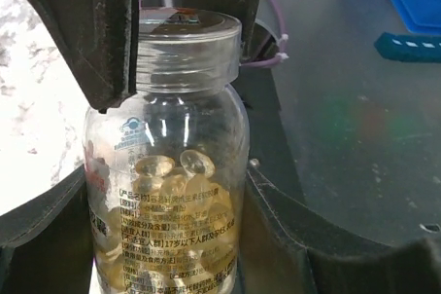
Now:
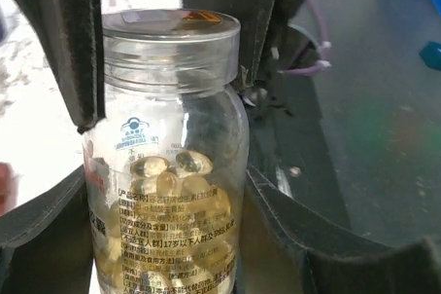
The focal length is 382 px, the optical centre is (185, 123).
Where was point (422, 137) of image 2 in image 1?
[377, 125]
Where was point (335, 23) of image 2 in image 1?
[293, 16]
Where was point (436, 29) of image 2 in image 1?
[390, 20]
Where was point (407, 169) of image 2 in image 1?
[363, 157]
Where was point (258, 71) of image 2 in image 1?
hidden
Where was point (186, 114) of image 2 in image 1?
moved
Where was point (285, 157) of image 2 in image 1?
hidden
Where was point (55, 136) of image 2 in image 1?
[8, 136]
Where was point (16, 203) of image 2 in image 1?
out of view
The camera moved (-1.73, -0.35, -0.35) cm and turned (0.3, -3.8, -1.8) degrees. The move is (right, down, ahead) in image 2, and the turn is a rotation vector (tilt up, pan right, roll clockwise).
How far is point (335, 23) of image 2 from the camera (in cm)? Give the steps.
In image 1: (293, 16)
Lens distortion: small
Without the rotation = (293, 16) rotated by (-0.3, 3.8, 1.8) degrees = (324, 20)
Parallax in x = 324 - 335 = -11 px
Pixels from centre = 324 - 185 = 139 px
Depth = (focal length · move right - pixels from centre · move ahead) / parallax = (382 · (-1.73) - 139 · (-0.35)) / (-11) = (-660.86 - (-48.65)) / (-11) = -612.21 / (-11) = 55.7 cm
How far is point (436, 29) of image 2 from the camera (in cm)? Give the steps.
In image 1: (390, 20)
Lens distortion: small
Without the rotation = (390, 20) rotated by (-0.3, 3.8, 1.8) degrees = (427, 25)
Parallax in x = 427 - 436 = -9 px, too small to triangulate
Estimated depth ≈ 57.7 cm
